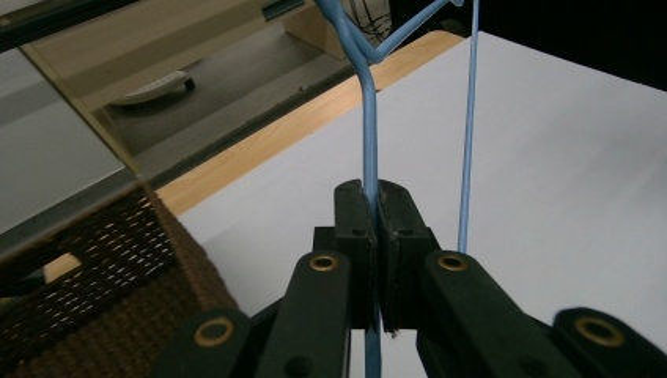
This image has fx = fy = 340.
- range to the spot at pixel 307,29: 1868 millimeters
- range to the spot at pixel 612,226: 351 millimeters
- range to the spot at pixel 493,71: 547 millimeters
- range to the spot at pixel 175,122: 1628 millimeters
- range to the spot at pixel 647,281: 312 millimeters
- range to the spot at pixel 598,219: 358 millimeters
